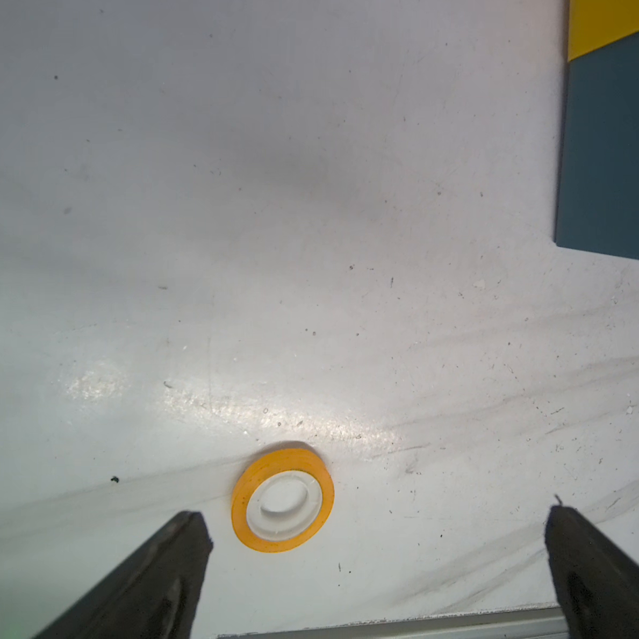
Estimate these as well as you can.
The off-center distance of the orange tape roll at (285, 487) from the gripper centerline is four centimetres to the left.
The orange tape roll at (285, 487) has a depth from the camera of twenty centimetres.
